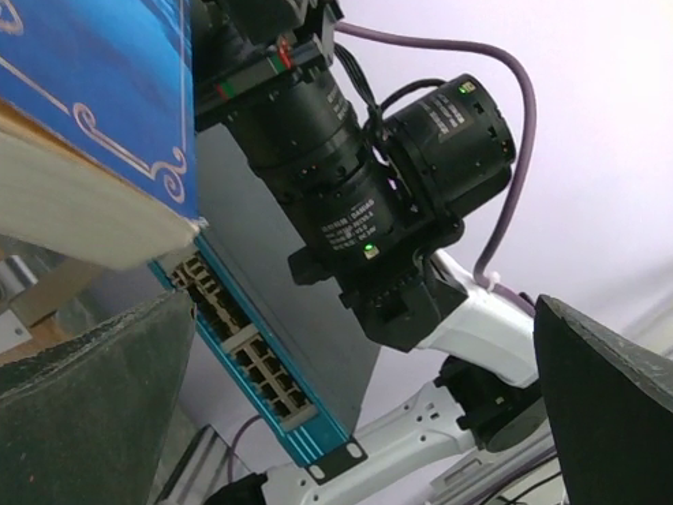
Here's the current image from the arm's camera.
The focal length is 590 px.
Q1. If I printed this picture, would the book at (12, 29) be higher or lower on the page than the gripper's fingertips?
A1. Higher

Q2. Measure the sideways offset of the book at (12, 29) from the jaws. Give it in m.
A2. Left by 0.063m

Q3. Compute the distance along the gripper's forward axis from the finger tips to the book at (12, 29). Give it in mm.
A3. 17mm

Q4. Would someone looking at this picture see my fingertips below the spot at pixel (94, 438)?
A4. No

